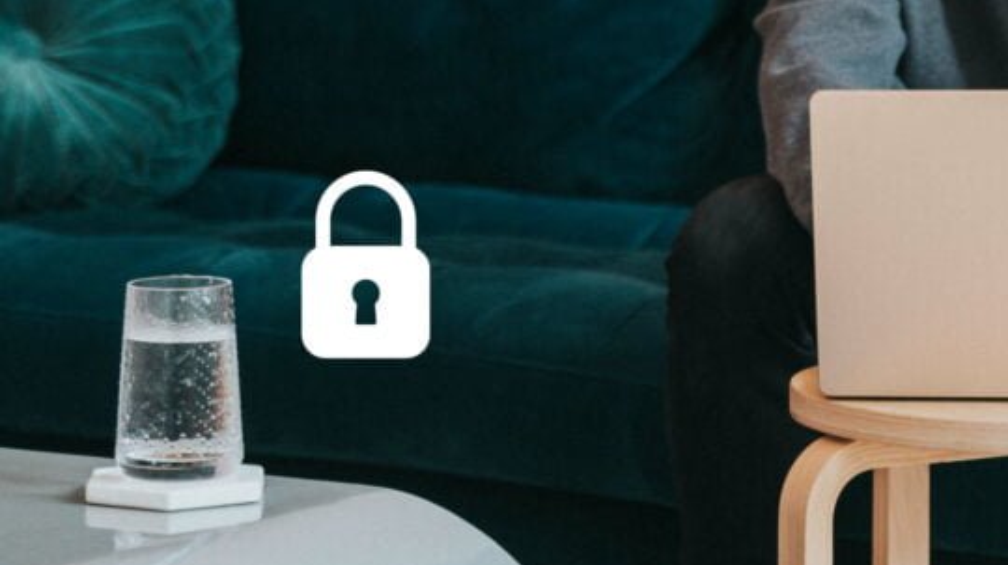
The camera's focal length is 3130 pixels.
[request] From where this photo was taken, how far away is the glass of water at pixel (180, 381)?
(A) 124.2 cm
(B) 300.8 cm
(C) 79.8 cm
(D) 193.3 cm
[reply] D
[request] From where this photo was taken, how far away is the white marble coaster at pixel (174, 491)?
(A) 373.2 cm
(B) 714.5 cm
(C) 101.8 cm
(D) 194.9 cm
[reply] D
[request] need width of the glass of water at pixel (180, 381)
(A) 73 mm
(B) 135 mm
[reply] A
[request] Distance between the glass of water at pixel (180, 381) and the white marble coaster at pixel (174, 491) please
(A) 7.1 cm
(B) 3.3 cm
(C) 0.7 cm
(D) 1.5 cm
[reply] A
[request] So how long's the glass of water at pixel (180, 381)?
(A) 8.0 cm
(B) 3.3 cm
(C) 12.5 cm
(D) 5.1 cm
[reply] C
